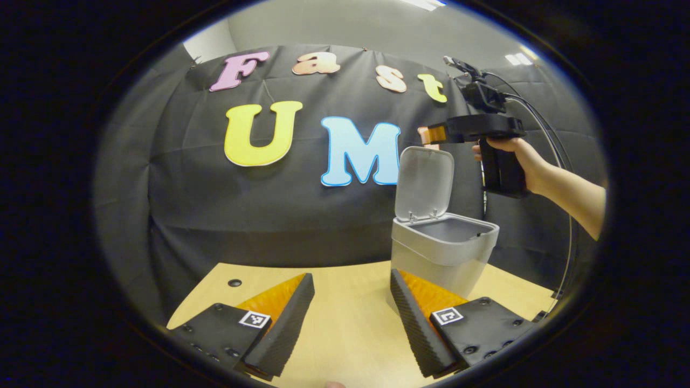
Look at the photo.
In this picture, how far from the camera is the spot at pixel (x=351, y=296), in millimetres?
about 456 mm
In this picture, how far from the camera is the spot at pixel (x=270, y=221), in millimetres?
about 615 mm
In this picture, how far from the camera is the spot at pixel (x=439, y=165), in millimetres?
about 433 mm
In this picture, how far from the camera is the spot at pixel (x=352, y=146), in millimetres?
about 637 mm
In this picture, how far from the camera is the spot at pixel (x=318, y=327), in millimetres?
about 314 mm
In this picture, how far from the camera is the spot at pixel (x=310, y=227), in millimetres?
about 653 mm
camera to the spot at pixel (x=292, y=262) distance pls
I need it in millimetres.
about 656 mm
